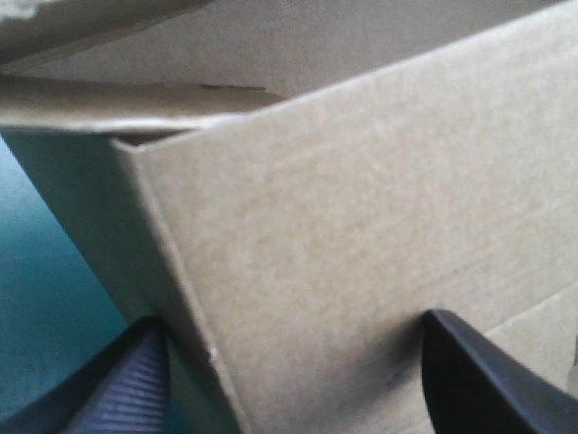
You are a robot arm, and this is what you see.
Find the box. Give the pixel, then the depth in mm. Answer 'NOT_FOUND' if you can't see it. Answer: x=357, y=202, 96 millimetres
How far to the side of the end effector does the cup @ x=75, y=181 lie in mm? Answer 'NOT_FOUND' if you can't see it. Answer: NOT_FOUND
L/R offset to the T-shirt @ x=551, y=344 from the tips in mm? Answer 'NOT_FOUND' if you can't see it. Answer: NOT_FOUND
